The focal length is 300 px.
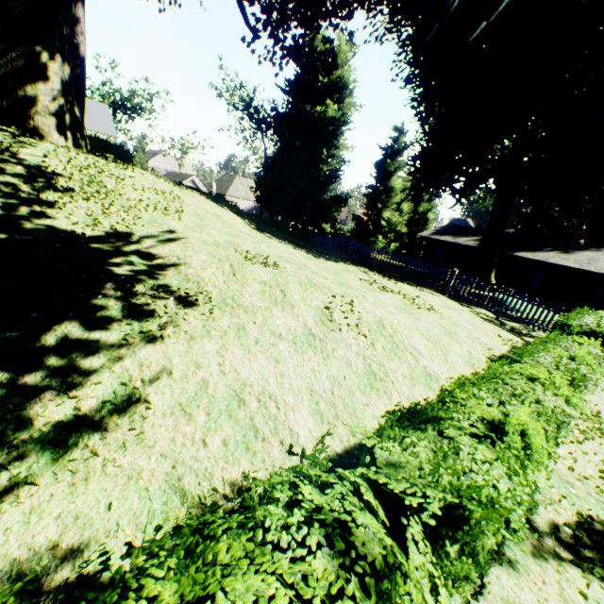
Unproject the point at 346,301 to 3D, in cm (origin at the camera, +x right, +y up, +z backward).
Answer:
(114, 1, -770)

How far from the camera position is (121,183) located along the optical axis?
31.8 ft

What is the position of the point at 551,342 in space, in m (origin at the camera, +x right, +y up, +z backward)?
(5.76, -0.93, -6.97)

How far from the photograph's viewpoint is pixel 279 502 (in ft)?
5.90

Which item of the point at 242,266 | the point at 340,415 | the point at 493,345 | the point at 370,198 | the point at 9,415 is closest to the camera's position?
the point at 9,415

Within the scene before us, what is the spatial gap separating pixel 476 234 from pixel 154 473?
4023cm

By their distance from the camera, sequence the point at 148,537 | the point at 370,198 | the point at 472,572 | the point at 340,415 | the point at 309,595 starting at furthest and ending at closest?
the point at 370,198
the point at 340,415
the point at 148,537
the point at 472,572
the point at 309,595

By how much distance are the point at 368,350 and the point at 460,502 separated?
4448mm

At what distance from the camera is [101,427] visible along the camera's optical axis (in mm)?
3762

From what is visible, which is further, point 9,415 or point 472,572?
point 9,415

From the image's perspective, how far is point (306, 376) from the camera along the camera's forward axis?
18.1ft

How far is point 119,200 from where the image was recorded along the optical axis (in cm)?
864

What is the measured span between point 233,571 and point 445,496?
4.99 feet

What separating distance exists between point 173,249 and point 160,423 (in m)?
4.64

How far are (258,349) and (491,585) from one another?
426 centimetres

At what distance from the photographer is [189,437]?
404cm

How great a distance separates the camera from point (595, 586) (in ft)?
11.6

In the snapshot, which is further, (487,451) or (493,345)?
(493,345)

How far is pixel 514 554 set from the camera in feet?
12.1

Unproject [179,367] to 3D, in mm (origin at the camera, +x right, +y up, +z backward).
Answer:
(-1897, -1018, -4688)

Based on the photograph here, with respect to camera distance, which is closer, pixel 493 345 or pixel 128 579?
pixel 128 579

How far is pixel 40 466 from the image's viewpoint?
3291 mm

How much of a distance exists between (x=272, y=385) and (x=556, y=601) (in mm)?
4165
